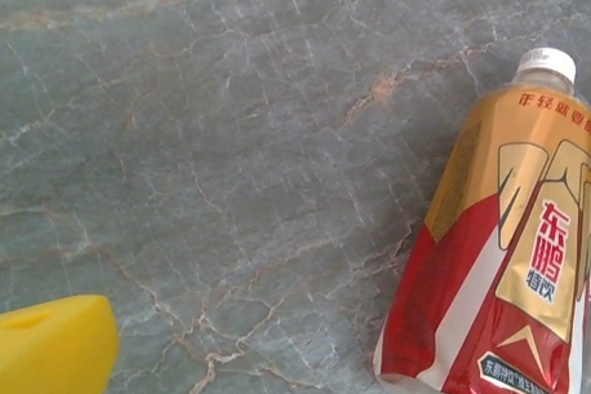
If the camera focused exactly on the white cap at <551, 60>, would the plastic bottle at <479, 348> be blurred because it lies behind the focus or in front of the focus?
in front of the focus
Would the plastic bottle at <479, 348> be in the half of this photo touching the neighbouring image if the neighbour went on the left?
no
